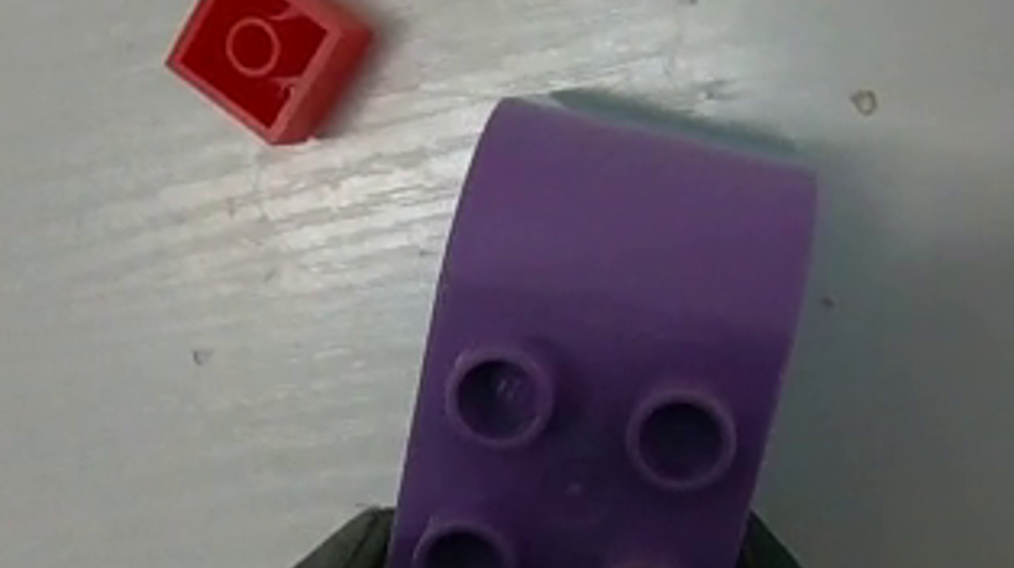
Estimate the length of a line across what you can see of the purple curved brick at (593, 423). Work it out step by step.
Physical size ≈ 3.2 cm
Edges: (421, 382), (760, 464)
Size in pixels = √((760 - 421)² + (464 - 382)²) = 349 px
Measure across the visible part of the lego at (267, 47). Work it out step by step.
Physical size ≈ 1.8 cm
Edges: (197, 0), (339, 95)
Size in pixels = √((339 - 197)² + (95 - 0)²) = 171 px
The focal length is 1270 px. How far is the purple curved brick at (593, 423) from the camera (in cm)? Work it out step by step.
Distance from the camera = focal length × physical size / size in pixels = 1270 × 3.2 / 349 = 11.6 cm
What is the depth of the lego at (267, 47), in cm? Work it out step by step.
Distance from the camera = focal length × physical size / size in pixels = 1270 × 1.8 / 171 = 13.4 cm
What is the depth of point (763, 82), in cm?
14.1
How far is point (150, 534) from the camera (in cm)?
16.7
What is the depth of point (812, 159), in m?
0.142
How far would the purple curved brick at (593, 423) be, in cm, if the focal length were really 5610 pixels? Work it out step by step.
Distance from the camera = focal length × physical size / size in pixels = 5610 × 3.2 / 349 = 51.4 cm
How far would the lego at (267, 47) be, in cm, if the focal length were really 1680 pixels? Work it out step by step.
Distance from the camera = focal length × physical size / size in pixels = 1680 × 1.8 / 171 = 17.7 cm
